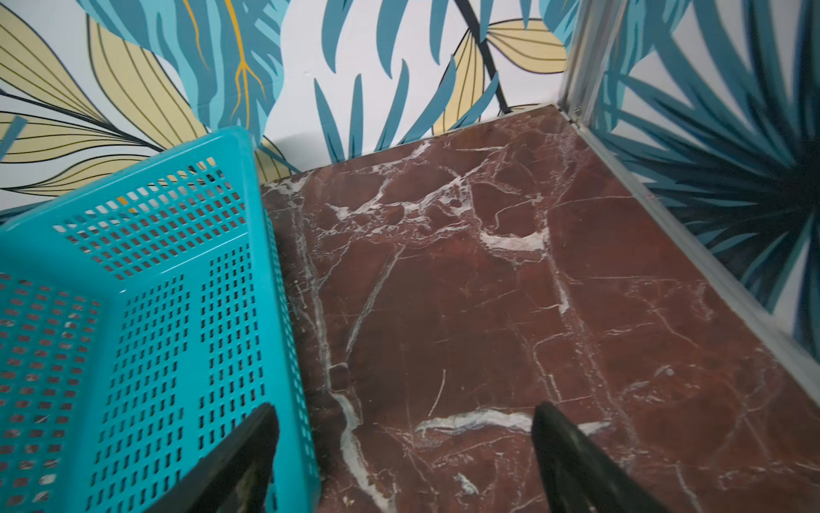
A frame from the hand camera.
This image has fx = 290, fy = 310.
Tell me whether the teal basket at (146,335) sits left of the fingers.
Answer:
yes
Tell me how far into the scene the teal basket sits, measured from the camera.
Answer:
30.4 centimetres
